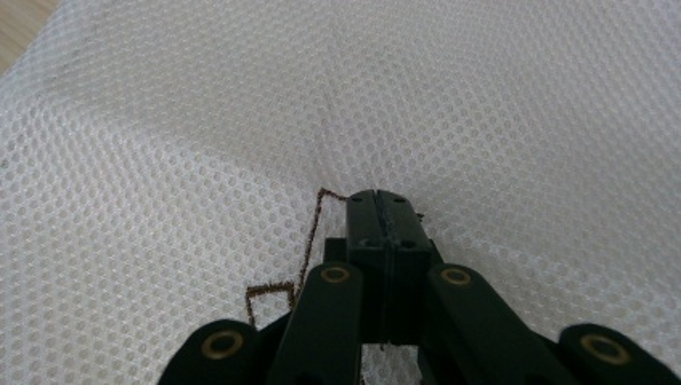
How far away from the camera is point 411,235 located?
0.277 ft

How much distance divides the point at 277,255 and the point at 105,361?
75 mm

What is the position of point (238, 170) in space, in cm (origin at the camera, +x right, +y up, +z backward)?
(-4.2, 1.0, -14.6)

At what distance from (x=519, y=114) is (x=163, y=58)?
164 mm

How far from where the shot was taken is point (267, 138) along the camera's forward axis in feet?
0.492

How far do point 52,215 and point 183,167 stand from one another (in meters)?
0.059

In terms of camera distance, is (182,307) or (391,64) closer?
(182,307)

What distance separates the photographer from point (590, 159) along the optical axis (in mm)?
145

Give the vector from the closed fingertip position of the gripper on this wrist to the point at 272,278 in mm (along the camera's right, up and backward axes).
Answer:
(-35, -25, -22)

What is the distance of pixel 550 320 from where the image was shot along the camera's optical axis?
5.05 inches

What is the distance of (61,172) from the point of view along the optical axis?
0.492 feet

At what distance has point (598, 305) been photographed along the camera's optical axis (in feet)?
0.420

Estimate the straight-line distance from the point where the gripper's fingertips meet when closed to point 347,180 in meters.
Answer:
0.037

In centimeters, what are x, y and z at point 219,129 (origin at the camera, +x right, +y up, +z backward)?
(-5.2, 2.8, -15.2)

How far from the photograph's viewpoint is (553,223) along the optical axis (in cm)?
13.8

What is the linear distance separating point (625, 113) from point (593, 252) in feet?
0.208

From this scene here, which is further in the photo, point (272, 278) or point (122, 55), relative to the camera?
point (122, 55)

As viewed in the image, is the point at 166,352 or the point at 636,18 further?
the point at 636,18

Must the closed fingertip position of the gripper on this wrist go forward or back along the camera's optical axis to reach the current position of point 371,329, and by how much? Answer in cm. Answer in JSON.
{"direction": "back", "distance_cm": 2.9}

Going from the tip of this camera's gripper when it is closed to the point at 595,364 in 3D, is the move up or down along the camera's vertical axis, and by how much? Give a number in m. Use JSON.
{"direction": "down", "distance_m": 0.018}

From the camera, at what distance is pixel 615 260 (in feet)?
0.433

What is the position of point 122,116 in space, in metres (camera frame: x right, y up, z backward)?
(-0.097, 0.035, -0.155)

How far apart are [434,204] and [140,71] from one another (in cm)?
14.6

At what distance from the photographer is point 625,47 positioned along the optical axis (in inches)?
6.04

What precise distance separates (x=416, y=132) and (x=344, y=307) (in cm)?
10.4
